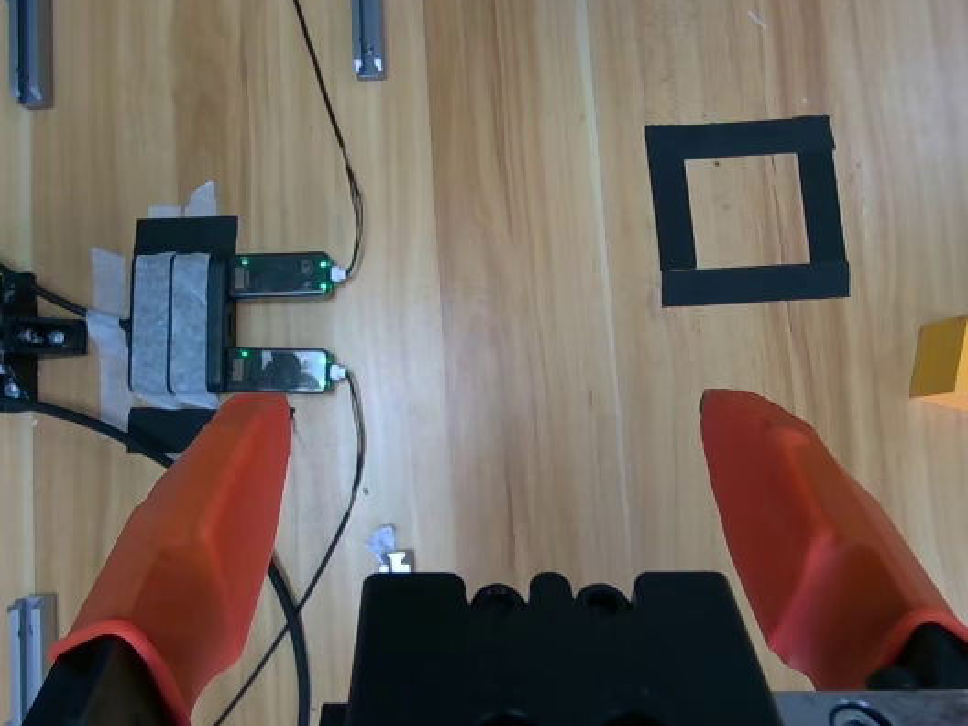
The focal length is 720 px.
Would a finger opening of 21 centimeters be wide enough for the square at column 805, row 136? Yes or no?
Yes
Right or left: which way would the square need to move to be horizontally centred in the frame?
Left
